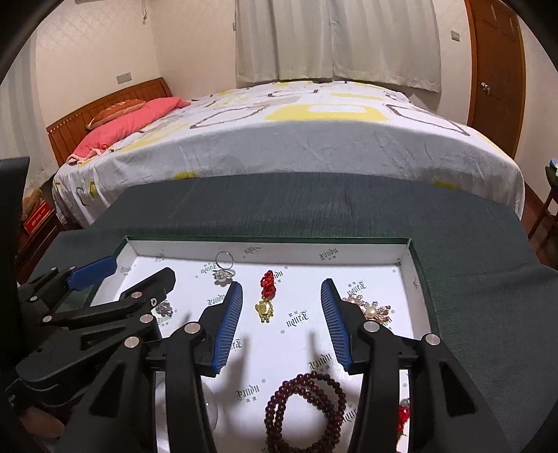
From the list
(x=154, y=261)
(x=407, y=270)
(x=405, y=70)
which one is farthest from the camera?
(x=405, y=70)

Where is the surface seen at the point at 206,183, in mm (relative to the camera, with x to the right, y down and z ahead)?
(-154, -103, 409)

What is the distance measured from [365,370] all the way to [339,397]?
78 mm

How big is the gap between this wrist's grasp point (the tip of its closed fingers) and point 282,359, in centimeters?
6.0

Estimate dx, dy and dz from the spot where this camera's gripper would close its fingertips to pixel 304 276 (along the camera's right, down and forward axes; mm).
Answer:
(20, 3, 68)

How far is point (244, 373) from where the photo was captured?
0.137 m

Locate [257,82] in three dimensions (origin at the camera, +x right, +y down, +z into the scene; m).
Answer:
(-0.199, -1.239, 1.427)

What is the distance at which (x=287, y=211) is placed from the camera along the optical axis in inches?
11.73

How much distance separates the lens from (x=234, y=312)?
99 mm

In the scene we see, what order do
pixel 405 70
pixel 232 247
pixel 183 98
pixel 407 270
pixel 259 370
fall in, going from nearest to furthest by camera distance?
pixel 259 370
pixel 407 270
pixel 232 247
pixel 405 70
pixel 183 98

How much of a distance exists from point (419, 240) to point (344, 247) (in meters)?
0.115

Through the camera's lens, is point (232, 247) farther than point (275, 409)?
Yes

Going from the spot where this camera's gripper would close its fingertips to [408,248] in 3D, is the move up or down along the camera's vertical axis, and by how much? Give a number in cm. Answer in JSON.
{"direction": "up", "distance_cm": 2.3}

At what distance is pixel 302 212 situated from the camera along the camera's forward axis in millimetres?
294

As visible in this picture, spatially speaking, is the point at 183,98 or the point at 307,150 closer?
the point at 307,150

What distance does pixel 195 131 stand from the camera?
458mm

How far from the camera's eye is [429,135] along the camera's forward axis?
292 mm

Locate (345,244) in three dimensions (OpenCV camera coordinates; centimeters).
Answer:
(5.6, 0.9, 18.4)

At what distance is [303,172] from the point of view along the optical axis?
378mm

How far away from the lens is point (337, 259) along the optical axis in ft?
0.642

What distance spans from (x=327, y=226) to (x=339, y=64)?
160.6cm

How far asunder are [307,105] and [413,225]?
429 mm

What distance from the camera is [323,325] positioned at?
0.159 metres

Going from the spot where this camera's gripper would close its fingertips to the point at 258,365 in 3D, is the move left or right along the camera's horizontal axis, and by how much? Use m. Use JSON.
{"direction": "left", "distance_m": 0.019}

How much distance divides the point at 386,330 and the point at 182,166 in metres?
0.515

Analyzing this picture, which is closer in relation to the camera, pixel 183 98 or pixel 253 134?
pixel 253 134

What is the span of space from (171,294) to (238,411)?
13.5 cm
